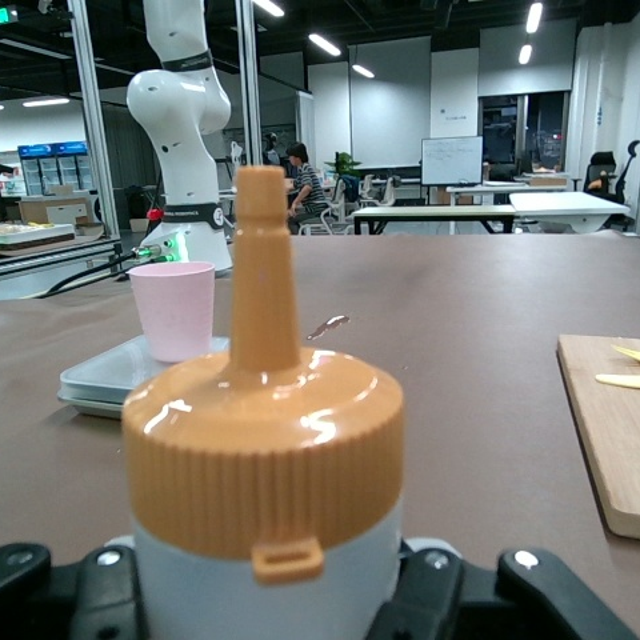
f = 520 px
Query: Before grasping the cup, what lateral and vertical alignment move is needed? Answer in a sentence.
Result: The alignment correction needed for the cup in the gripper's own frame is 0.117m to the left and 0.052m up.
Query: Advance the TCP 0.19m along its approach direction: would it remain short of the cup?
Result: yes
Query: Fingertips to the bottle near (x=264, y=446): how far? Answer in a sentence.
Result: The gap from the gripper tips to the bottle near (x=264, y=446) is around 0.092m.
